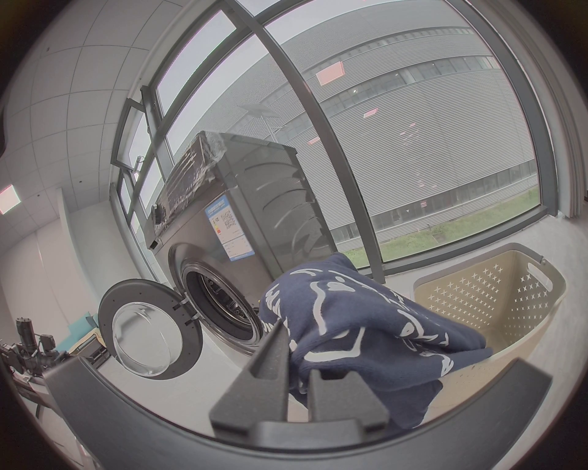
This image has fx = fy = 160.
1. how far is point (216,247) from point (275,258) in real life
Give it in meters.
0.124 m
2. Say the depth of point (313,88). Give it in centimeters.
75.1 cm
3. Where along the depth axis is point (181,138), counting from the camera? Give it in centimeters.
124.1 cm
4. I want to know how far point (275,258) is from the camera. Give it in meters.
0.288 m
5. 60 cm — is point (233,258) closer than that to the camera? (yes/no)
yes
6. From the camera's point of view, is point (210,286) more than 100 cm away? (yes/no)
no
